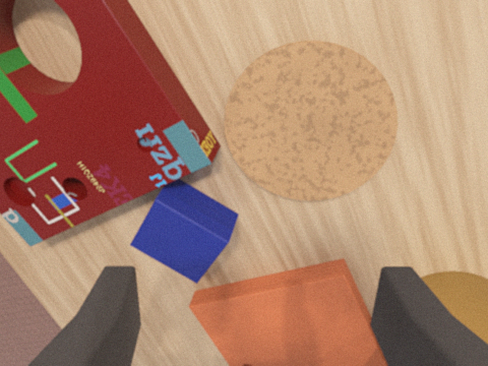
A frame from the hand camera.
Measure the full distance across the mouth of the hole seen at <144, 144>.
About 1 centimeter.
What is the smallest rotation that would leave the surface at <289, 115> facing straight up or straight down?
About 0 deg.
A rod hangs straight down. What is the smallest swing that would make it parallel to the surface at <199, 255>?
About 90 deg.
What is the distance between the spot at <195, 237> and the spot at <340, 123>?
About 10 centimeters.
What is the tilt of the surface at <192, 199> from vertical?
About 0 deg.
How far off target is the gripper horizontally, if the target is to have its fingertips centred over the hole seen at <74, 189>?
About 14 centimeters.
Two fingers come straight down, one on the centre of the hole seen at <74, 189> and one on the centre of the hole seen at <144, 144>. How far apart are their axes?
About 6 centimeters.
